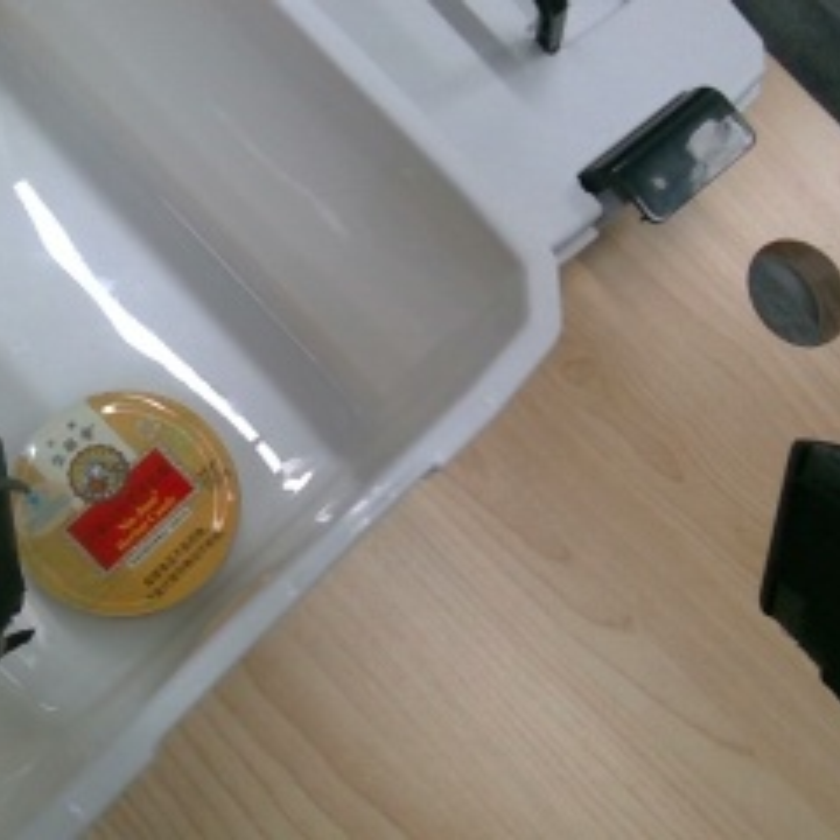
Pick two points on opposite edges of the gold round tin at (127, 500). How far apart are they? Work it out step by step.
Real size ≈ 6.7 cm
Opposite edges: (127, 393), (127, 614)
Size in the image = 614 - 393 = 221 px
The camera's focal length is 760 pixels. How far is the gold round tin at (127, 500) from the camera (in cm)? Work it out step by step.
Distance from the camera = focal length · real size / size in the image = 760 · 6.7 / 221 = 23.0 cm
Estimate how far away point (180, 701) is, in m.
0.129
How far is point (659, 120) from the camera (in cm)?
28.7
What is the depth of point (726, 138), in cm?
29.0
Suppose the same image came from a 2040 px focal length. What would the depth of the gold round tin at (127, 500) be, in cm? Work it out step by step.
Distance from the camera = focal length · real size / size in the image = 2040 · 6.7 / 221 = 61.8 cm
